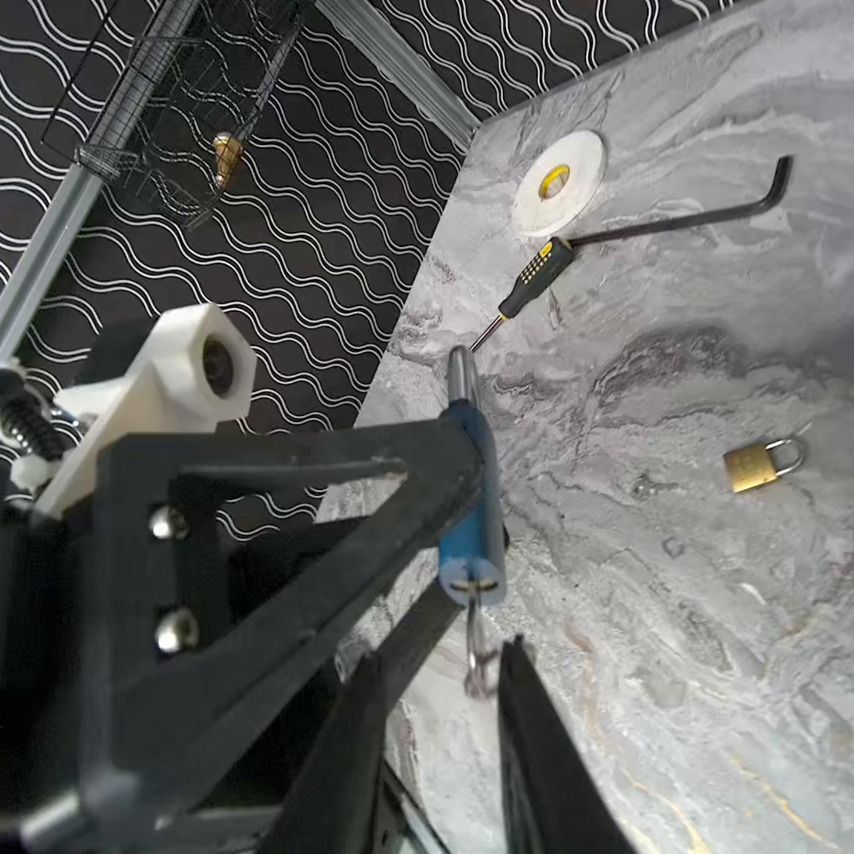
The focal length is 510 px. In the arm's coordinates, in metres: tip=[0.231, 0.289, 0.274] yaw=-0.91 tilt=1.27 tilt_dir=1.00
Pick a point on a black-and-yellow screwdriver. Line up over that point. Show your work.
Black-and-yellow screwdriver: at (545, 266)
Going straight down, the gripper lands at: (835, 751)
Offset right in the image ≈ -0.085 m
Offset up in the image ≈ 0.374 m
Image right, in the arm's axes = (cos(yaw), sin(yaw)) = (cos(-0.91), sin(-0.91)) = (0.614, -0.790)
Image up, in the arm's axes = (-sin(yaw), cos(yaw)) = (0.790, 0.614)
Move = offset right × image right + offset up × image up = -0.085 × (0.614, -0.790) + 0.374 × (0.790, 0.614) = (0.243, 0.297) m
New position = tip + move = (0.231, 0.289) + (0.243, 0.297) = (0.474, 0.586) m
Length of the move = √(0.243² + 0.297²) = 0.384 m
Lined up before moving (within 0.02 m)? 0.384 ≥ 0.02, so no
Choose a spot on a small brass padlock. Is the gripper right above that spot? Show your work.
Small brass padlock: at (751, 468)
Going straight down, the gripper lands at: (835, 751)
Offset right in the image ≈ 0.014 m, ignoring height (the point only appears left of the landing spot because of the viewpoint)
Offset up in the image ≈ 0.131 m
Image right, in the arm's axes = (cos(yaw), sin(yaw)) = (cos(-0.91), sin(-0.91)) = (0.614, -0.790)
Image up, in the arm's axes = (-sin(yaw), cos(yaw)) = (0.790, 0.614)
Move = offset right × image right + offset up × image up = 0.014 × (0.614, -0.790) + 0.131 × (0.790, 0.614) = (0.112, 0.069) m
New position = tip + move = (0.231, 0.289) + (0.112, 0.069) = (0.343, 0.358) m
Length of the move = √(0.112² + 0.069²) = 0.132 m
Lined up (within 0.02 m)? 0.132 ≥ 0.02, so no
